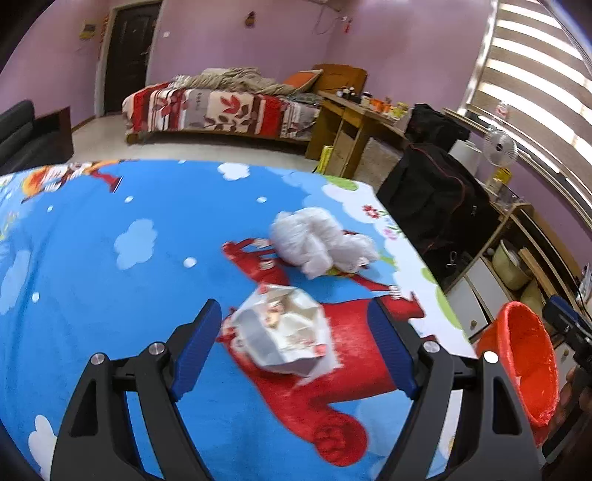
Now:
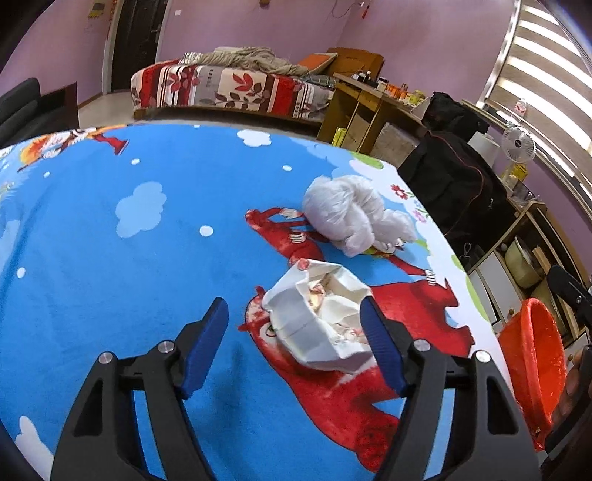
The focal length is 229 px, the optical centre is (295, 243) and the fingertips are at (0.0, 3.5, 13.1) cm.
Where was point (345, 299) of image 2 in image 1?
[298, 316]
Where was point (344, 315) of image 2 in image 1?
[297, 329]
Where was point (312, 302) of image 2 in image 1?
[270, 319]
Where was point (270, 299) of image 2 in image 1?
[236, 317]
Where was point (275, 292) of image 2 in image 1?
[240, 311]
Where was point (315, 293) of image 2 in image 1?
[273, 311]
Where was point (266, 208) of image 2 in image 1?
[241, 240]
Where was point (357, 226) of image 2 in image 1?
[312, 253]
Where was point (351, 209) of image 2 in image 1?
[307, 240]
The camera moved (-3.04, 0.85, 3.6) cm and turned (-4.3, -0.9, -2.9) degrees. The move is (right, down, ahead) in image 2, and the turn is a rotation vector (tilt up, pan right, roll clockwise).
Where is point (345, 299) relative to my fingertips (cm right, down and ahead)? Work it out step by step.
Same point in image 1: (298, 316)
Lens distortion: small
Corrected for the turn = (298, 316) rotated by (4.3, 0.9, 2.9) degrees = (298, 298)
Parallax in x = 298 - 345 = -47 px
Pixels from centre = 298 - 295 = 3 px
Depth = (focal length * move right - pixels from centre * move ahead) / parallax = (229 * (-3.04) - 3 * 3.6) / (-47) = (-696.16 - 10.8) / (-47) = -706.96 / (-47) = 15.0 cm
Right of the camera ≈ 3.4 cm
Down from the camera ≈ 3.8 cm
Offset = (right, down, depth) - fingertips = (3.4, 3.8, 15.0) - (0.0, 3.5, 13.1) = (3.4, 0.3, 1.9) cm
Between the fingers? no
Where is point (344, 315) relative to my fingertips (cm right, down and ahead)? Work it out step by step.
Same point in image 1: (297, 329)
Lens distortion: too large to triangulate
Estimated depth ≈ 13.9 cm
Right of the camera ≈ 3.2 cm
Down from the camera ≈ 4.6 cm
Offset = (right, down, depth) - fingertips = (3.2, 4.6, 13.9) - (0.0, 3.5, 13.1) = (3.2, 1.1, 0.8) cm
Between the fingers? maybe
